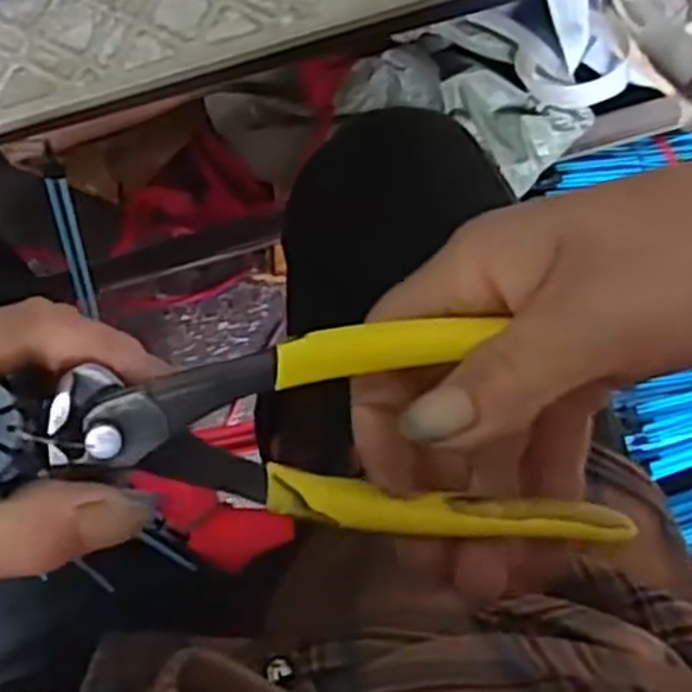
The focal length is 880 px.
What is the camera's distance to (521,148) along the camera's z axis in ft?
2.959

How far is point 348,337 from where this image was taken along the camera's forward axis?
236 millimetres

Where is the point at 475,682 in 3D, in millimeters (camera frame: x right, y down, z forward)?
(39, 104, 312)

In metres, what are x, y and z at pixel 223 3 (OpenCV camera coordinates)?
(-0.041, -0.116, 0.280)

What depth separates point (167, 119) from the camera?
1.002 m

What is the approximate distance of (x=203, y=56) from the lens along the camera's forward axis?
0.279 m

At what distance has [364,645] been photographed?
35.3cm

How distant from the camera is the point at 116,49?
0.275 m

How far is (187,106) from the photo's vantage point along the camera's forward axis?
997 mm

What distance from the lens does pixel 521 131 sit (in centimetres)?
89.8

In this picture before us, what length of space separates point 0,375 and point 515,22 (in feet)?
2.577

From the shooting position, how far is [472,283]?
0.787 ft

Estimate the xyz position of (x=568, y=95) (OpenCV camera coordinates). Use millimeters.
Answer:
(205, -239, 826)
